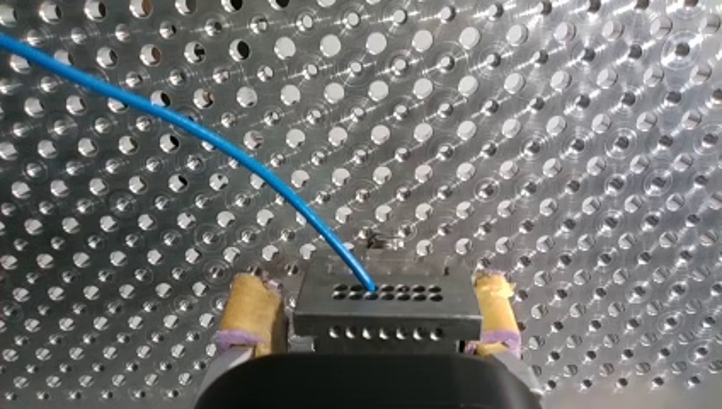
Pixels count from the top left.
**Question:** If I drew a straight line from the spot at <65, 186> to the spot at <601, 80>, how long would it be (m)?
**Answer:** 0.261 meters

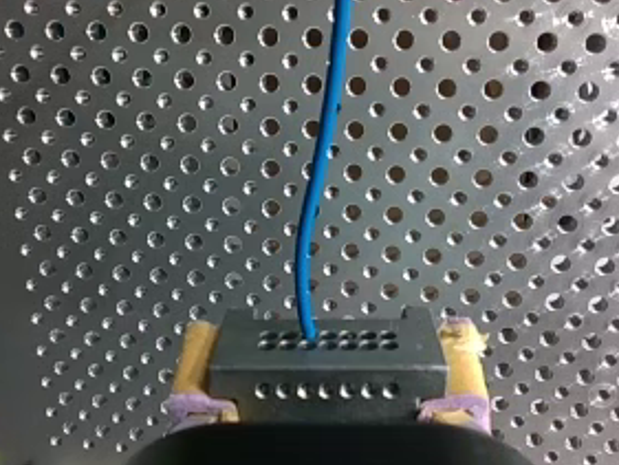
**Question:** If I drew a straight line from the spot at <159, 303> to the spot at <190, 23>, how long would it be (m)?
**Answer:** 0.143 meters

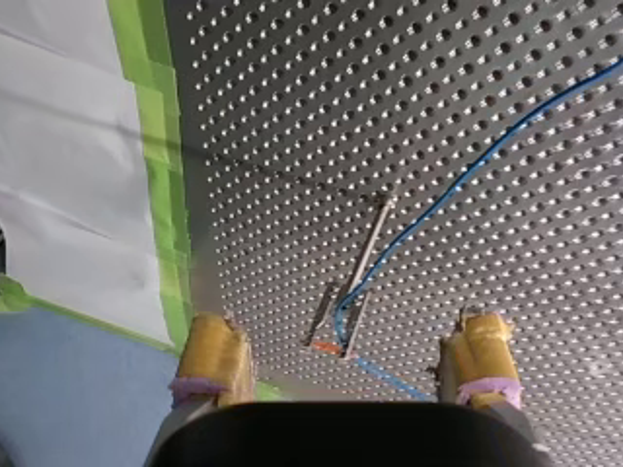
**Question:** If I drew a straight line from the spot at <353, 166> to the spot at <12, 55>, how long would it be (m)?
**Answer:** 0.323 meters

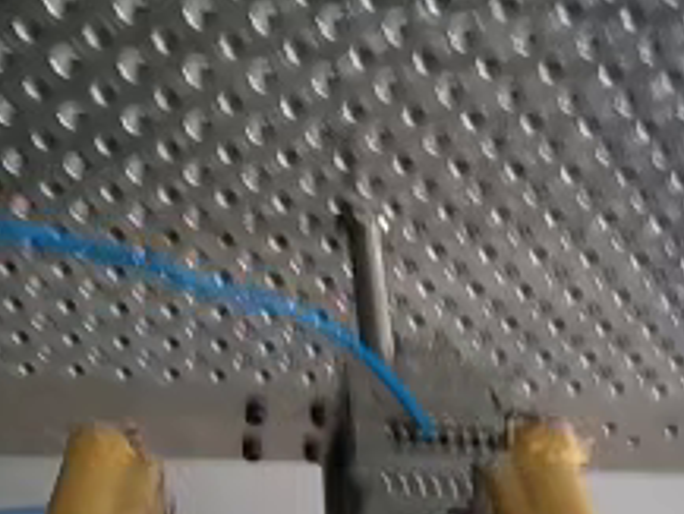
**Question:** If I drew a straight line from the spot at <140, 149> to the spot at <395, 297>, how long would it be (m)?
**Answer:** 0.122 meters

